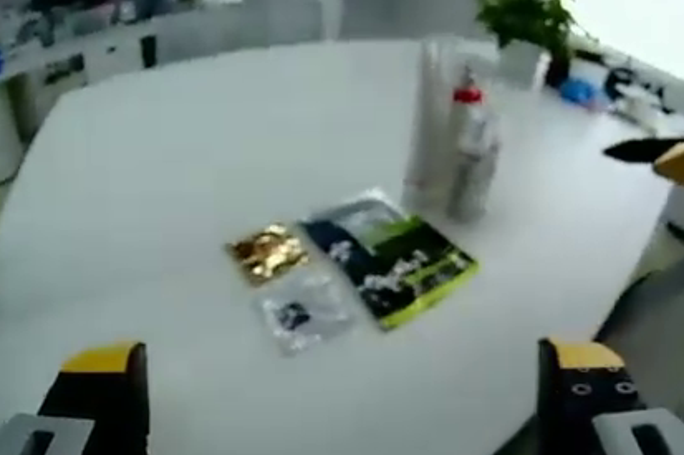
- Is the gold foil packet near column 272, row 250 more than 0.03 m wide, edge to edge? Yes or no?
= yes
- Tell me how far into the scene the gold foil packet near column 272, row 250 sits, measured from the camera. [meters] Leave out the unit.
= 0.324
